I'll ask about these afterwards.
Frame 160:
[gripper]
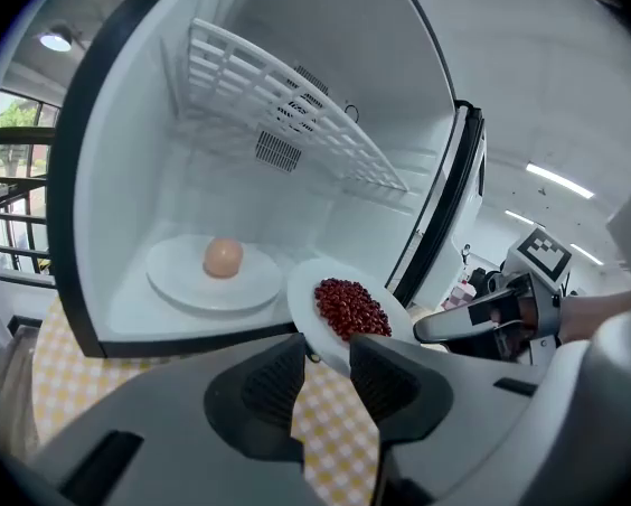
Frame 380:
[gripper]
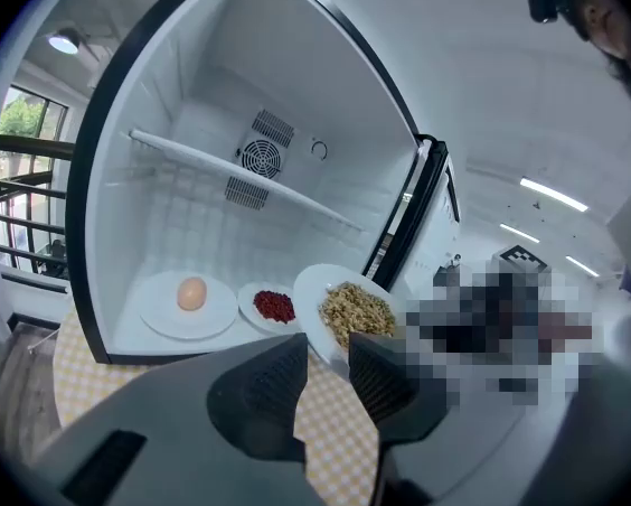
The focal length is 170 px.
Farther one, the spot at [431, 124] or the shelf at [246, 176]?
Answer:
The spot at [431, 124]
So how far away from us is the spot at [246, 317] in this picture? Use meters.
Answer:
0.252 metres
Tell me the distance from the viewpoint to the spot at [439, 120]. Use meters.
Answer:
1.588 metres
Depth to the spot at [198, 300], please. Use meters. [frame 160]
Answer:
0.126 metres
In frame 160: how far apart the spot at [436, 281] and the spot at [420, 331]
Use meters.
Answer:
0.187 metres
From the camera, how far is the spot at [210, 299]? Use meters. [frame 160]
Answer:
0.134 metres
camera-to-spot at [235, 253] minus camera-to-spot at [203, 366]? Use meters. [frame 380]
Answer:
0.311 metres
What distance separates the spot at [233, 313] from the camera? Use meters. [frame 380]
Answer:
0.245 metres
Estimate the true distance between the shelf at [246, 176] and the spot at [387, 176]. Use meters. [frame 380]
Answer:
0.265 metres
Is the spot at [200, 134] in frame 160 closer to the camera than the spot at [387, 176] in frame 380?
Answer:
Yes
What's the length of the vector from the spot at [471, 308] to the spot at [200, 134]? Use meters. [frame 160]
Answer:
0.405 metres
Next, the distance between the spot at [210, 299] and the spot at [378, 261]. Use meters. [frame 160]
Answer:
0.287 metres
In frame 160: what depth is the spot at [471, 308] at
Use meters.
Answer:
0.119 metres
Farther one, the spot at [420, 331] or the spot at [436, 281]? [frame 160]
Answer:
The spot at [436, 281]
